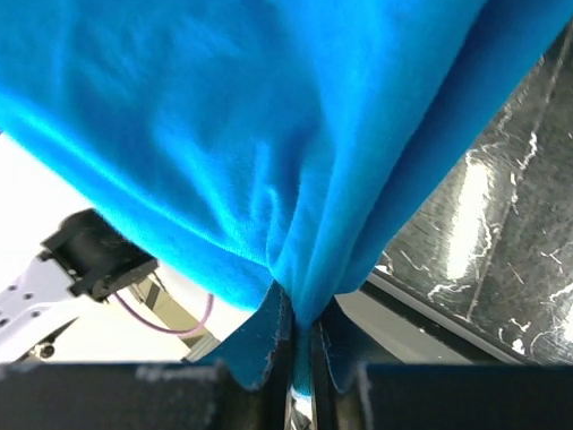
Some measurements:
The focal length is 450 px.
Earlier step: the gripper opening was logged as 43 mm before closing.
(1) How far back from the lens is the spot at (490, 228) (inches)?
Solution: 8.6
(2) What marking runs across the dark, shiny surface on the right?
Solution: White, marble-like veins
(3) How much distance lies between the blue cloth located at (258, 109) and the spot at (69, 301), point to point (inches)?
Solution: 14.5
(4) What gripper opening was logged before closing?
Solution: 43 mm
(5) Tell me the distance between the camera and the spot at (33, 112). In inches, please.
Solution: 6.0
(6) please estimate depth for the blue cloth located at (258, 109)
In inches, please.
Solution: 5.8
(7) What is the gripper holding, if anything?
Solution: A blue cloth
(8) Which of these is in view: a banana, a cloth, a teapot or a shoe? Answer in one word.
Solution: Cloth
